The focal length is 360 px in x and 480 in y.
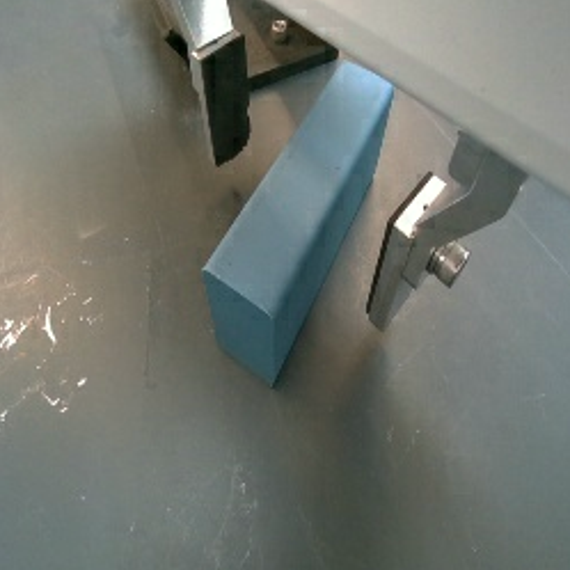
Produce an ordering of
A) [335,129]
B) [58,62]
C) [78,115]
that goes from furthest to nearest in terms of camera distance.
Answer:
[58,62] → [78,115] → [335,129]

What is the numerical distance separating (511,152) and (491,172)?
0.075 feet

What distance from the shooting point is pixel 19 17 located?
0.24m

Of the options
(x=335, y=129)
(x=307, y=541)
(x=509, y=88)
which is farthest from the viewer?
(x=335, y=129)

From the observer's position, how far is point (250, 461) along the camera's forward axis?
122 mm

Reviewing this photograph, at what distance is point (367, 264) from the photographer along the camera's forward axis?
159mm

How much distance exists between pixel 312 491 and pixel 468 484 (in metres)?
0.05

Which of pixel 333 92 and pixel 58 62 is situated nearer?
pixel 333 92

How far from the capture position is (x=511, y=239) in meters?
0.17

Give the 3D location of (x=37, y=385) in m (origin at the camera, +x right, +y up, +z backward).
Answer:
(-0.092, -0.028, -0.131)

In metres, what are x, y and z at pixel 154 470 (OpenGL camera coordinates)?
(-0.044, -0.047, -0.120)

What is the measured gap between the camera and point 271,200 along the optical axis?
0.12 m

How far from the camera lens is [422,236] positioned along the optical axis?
0.350 ft

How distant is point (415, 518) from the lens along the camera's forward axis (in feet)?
0.38

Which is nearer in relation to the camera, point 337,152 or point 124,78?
point 337,152

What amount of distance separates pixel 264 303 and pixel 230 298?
13 mm

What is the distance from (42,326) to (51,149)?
8.3 centimetres

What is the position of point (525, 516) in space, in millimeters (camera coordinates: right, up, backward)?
(79, -57, -117)

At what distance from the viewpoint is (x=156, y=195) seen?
0.17 meters

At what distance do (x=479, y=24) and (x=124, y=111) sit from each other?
0.19 m

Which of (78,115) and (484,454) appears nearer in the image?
(484,454)

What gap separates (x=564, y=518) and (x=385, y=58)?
0.410 ft

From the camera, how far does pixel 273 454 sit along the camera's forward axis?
0.404 ft
